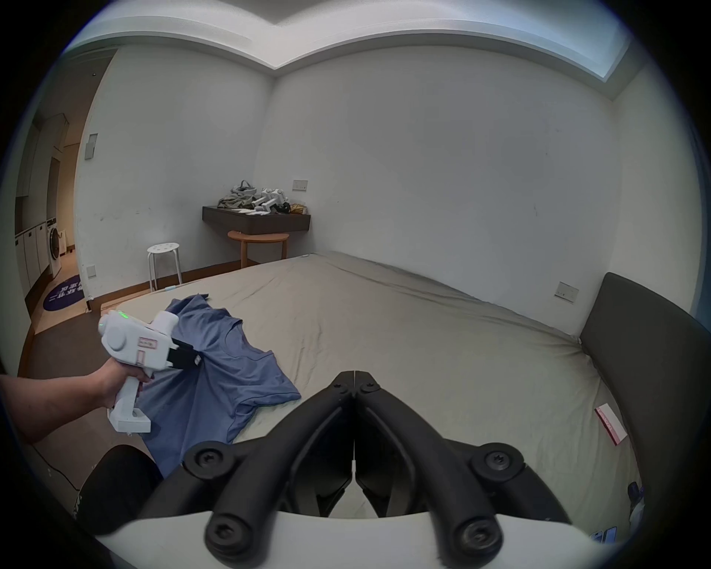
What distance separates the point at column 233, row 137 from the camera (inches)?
It's 60.5 inches away.
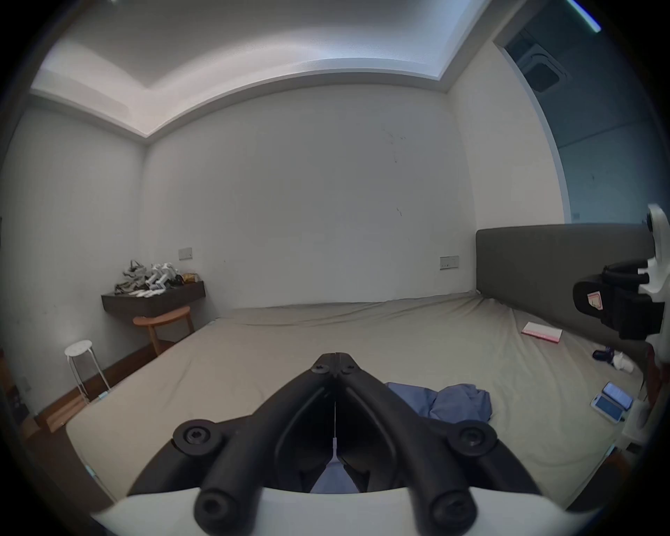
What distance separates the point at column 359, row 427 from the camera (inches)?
It's 2.7 inches away.
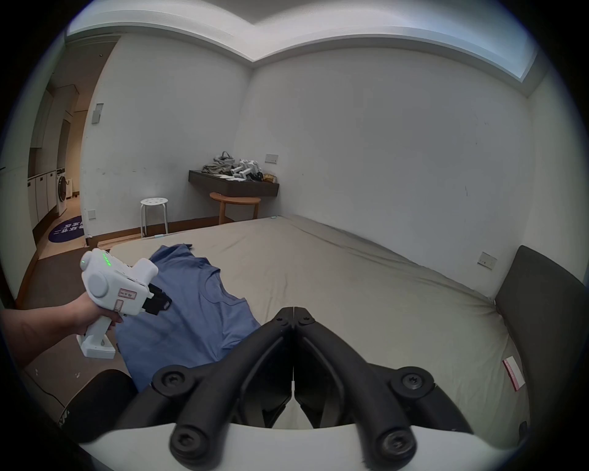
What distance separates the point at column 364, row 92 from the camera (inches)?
It's 41.5 inches away.
